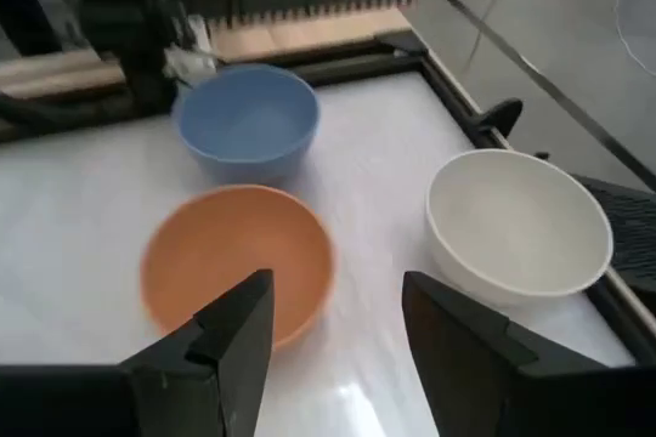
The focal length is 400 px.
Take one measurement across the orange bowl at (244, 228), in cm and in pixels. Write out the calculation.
True size: about 14.9 cm
Edge pixels: (146, 248), (332, 277)
Apparent size = sqrt((332 - 146)^2 + (277 - 248)^2) = 188 px
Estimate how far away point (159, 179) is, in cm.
42.4
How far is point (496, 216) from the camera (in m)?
0.39
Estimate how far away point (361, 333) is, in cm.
33.9
